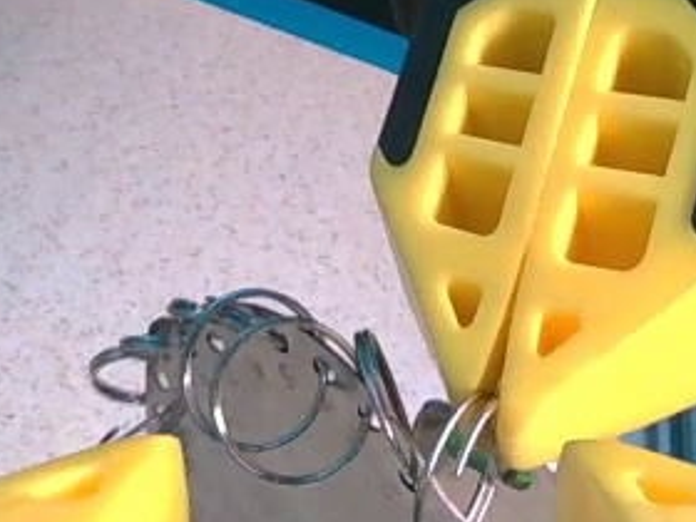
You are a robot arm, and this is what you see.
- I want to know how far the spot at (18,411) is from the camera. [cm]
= 47.5
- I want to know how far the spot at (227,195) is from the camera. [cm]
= 59.6
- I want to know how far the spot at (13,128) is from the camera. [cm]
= 58.2
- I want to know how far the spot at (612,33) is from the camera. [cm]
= 12.7
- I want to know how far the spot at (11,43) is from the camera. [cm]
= 62.8
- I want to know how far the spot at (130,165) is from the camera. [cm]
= 58.9
